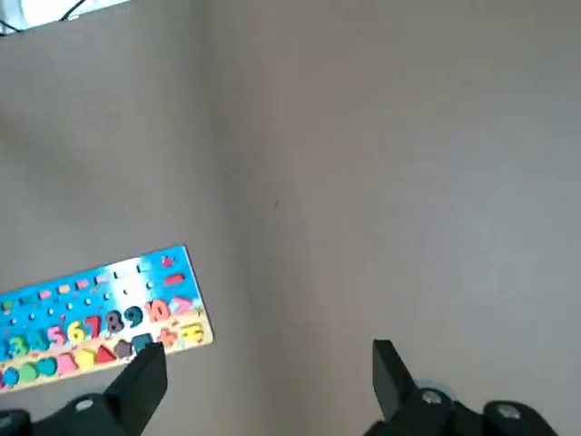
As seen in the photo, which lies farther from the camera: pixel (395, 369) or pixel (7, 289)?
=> Pixel (7, 289).
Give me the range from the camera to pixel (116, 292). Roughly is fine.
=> 24 inches.
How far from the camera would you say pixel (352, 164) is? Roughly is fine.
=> 22 inches.
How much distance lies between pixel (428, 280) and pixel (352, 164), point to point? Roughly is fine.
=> 9 inches.
